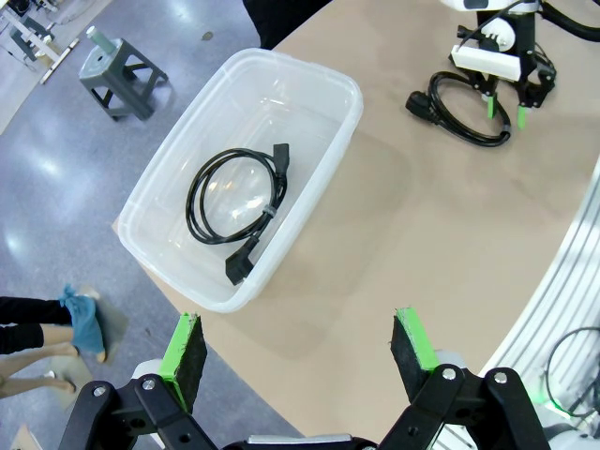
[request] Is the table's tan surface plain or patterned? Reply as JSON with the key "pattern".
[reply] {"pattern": "plain"}
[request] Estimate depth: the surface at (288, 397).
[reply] 0.429 m
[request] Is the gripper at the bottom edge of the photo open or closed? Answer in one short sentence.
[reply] The gripper is open.
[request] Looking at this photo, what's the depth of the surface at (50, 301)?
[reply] 1.315 m
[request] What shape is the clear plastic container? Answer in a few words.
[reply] Rectangular with rounded corners
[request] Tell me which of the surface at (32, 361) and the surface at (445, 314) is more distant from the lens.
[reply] the surface at (32, 361)
